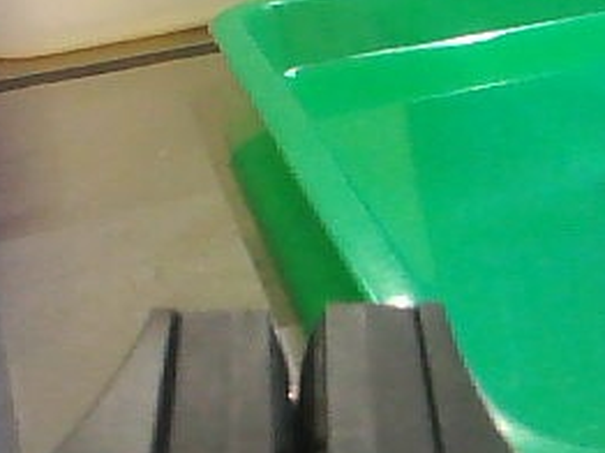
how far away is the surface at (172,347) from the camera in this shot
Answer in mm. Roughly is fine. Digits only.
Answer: 104
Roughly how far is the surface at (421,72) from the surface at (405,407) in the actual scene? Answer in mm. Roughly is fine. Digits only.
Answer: 362
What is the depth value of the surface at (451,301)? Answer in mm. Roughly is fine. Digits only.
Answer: 304
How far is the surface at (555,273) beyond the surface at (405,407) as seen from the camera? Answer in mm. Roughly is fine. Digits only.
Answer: 213
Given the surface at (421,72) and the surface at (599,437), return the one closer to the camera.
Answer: surface at (599,437)
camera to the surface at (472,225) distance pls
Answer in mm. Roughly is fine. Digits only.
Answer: 337
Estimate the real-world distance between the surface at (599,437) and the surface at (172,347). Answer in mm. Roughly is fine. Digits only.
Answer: 170
